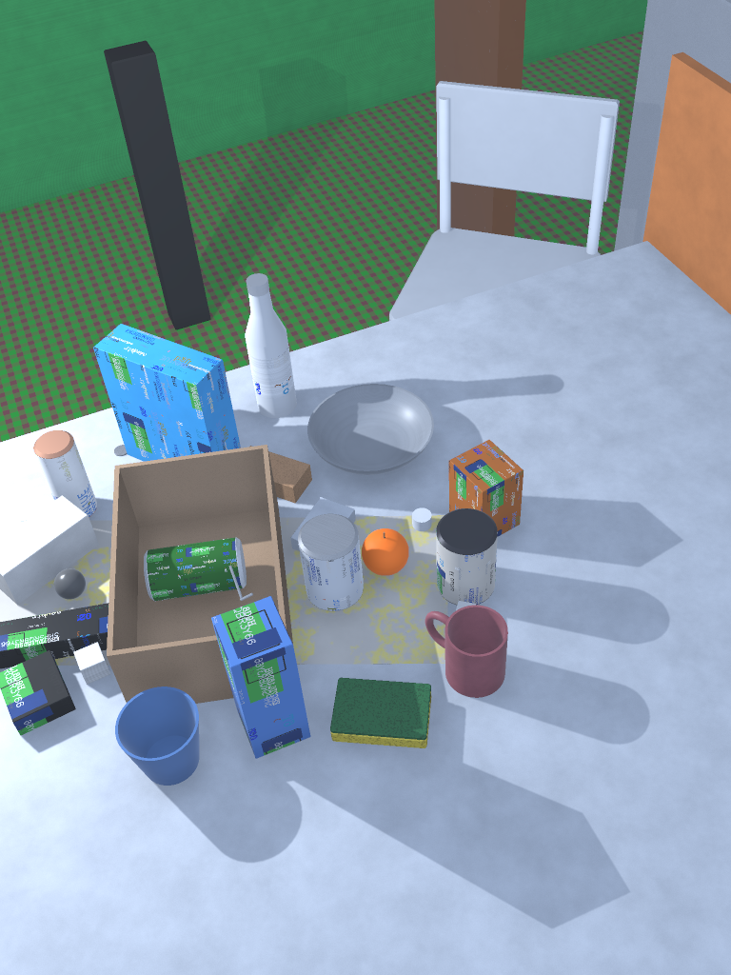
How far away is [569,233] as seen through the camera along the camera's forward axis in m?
3.459

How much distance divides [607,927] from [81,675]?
2.199 ft

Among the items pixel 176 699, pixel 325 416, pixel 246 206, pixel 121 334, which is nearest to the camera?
pixel 176 699

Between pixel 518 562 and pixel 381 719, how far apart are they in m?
0.303

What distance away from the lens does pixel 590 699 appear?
1213 mm

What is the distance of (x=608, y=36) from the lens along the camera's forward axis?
441.0 cm

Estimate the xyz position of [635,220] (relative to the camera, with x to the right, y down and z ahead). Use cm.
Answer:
(68.8, -68.1, 265.7)

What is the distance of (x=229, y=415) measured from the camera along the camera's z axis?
4.665 ft

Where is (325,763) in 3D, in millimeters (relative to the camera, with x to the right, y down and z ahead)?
(-46, 311, 1177)

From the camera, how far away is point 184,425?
1.404 meters

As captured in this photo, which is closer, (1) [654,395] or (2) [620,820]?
(2) [620,820]

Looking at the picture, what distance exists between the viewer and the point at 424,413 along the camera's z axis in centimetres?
151.4

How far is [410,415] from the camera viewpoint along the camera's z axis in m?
1.535

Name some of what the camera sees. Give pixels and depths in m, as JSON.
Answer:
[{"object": "can", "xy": [194, 568], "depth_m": 1.303}, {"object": "box", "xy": [166, 396], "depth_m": 1.380}]

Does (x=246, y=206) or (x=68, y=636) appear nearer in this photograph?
(x=68, y=636)

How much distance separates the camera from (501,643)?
4.019 feet

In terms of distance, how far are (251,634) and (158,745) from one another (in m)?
0.226

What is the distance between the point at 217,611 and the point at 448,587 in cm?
29.6
